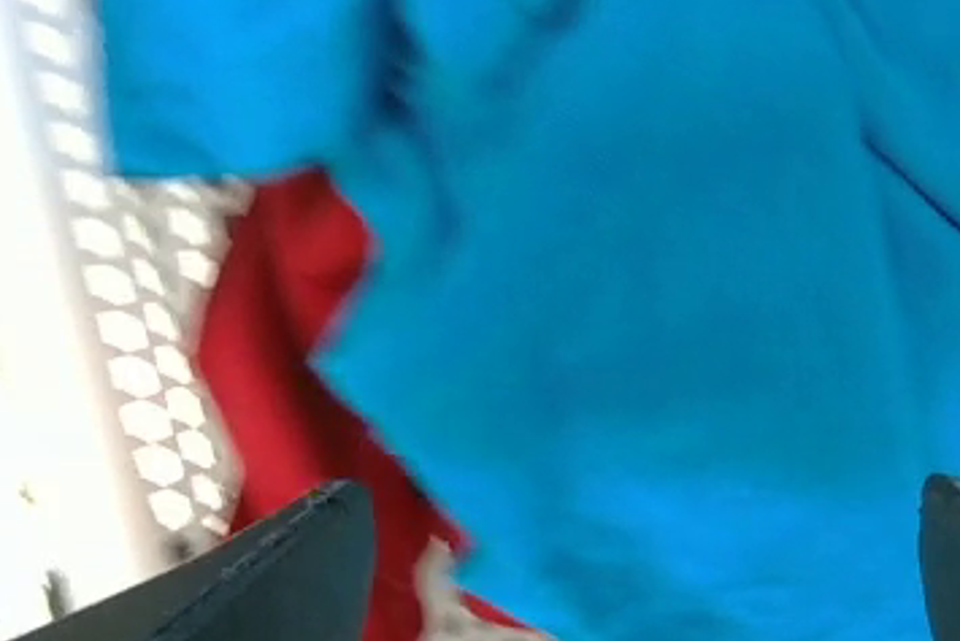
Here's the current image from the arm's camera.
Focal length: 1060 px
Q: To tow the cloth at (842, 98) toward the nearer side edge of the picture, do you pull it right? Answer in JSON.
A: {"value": "yes"}
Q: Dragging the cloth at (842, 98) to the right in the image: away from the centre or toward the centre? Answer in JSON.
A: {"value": "away from the centre"}
